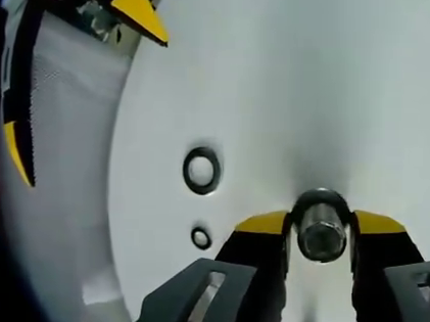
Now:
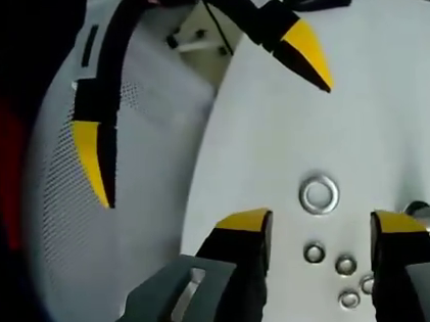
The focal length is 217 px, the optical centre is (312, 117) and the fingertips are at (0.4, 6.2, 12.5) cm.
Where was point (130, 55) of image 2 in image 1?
[44, 48]
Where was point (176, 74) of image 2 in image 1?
[88, 54]
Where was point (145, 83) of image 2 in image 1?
[62, 69]
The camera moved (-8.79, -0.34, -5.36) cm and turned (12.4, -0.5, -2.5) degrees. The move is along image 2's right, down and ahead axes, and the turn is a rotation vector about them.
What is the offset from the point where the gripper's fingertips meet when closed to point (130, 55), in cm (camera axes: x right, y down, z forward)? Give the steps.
Match in image 1: (44, 48)
Lens distortion: too large to triangulate
Estimated depth ≈ 14.3 cm
Right of the camera ≈ -17.0 cm
Down from the camera ≈ -5.8 cm
Offset = (right, down, depth) − fingertips = (-17.0, -5.8, 14.3) − (0.4, 6.2, 12.5) = (-17.4, -12.0, 1.8) cm
Would the fingertips close on that exact spot? no
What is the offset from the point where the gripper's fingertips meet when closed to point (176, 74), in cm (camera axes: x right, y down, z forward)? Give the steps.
Match in image 1: (88, 54)
Lens distortion: too large to triangulate
Estimated depth ≈ 19.4 cm
Right of the camera ≈ -14.4 cm
Down from the camera ≈ -4.6 cm
Offset = (right, down, depth) − fingertips = (-14.4, -4.6, 19.4) − (0.4, 6.2, 12.5) = (-14.8, -10.8, 6.9) cm
Would the fingertips close on that exact spot? no
